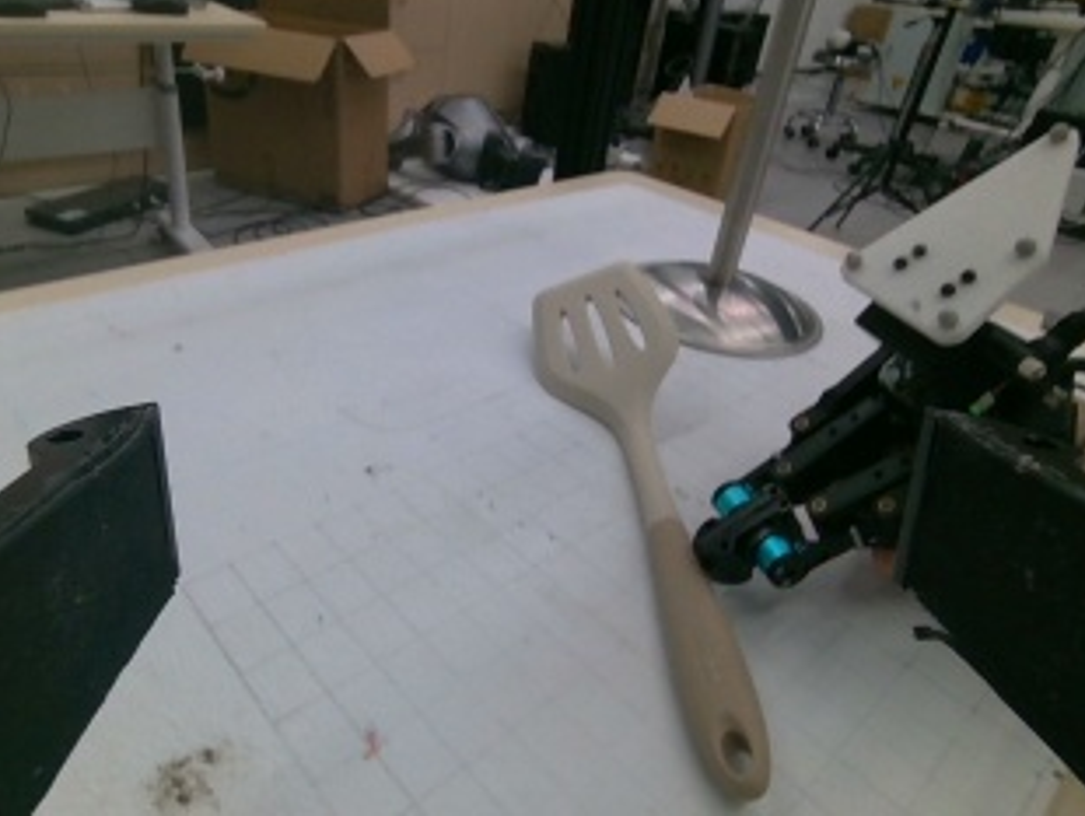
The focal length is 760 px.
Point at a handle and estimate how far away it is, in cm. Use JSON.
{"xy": [712, 688], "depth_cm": 24.9}
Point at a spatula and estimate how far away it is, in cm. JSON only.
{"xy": [603, 355], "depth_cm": 41.8}
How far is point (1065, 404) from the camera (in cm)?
25.0
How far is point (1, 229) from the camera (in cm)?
211.1
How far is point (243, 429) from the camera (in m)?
0.37
